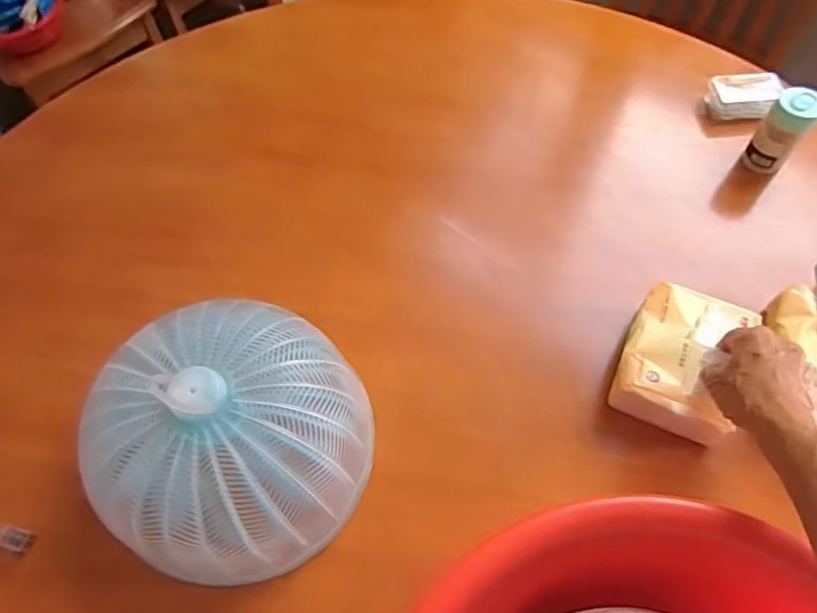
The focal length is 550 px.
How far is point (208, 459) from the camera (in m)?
0.41
